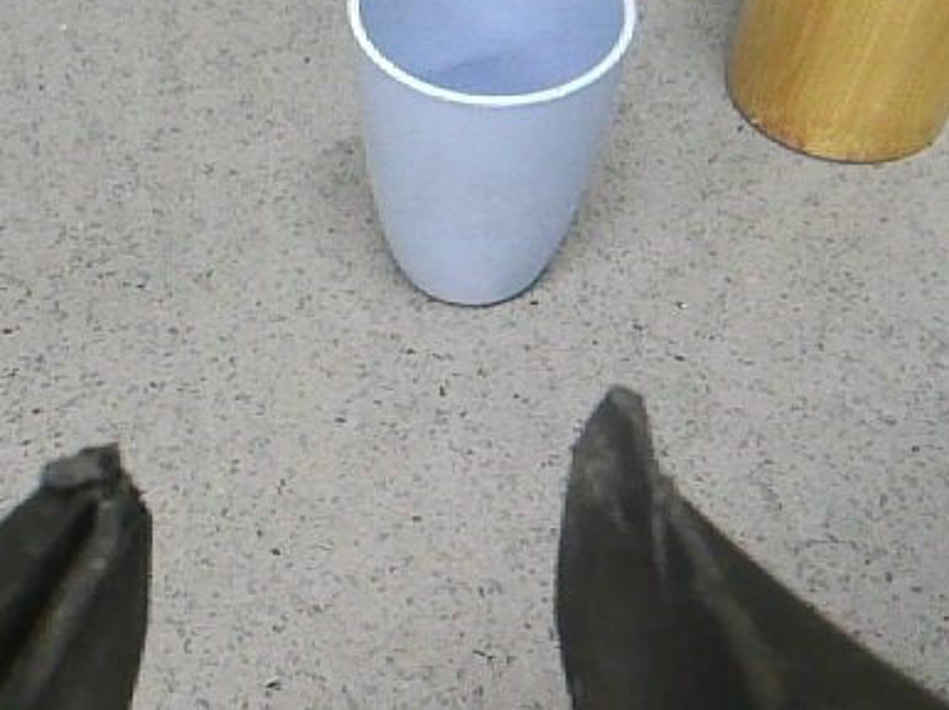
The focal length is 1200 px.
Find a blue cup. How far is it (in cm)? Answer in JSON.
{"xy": [490, 23], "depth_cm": 37.4}
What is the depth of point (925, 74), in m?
0.403
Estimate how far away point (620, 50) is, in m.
0.314
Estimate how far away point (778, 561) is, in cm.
33.8
